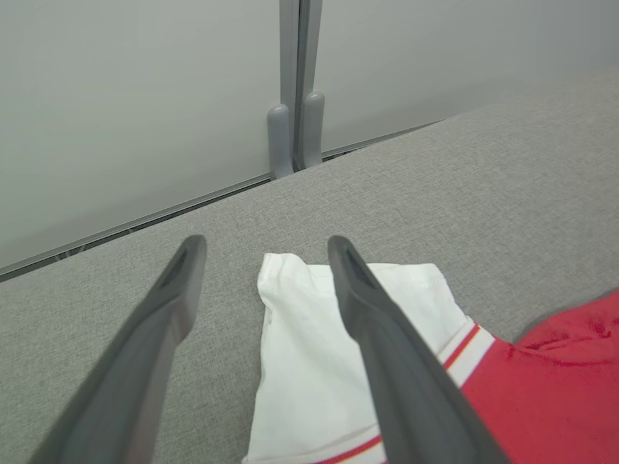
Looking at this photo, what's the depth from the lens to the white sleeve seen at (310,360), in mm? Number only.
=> 197
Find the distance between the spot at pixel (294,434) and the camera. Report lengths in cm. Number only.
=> 18.2
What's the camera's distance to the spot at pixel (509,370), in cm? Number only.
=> 19.1
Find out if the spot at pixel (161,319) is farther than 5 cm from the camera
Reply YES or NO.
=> YES
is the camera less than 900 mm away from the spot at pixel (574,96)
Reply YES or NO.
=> YES
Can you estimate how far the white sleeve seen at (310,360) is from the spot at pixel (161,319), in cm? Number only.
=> 14.5
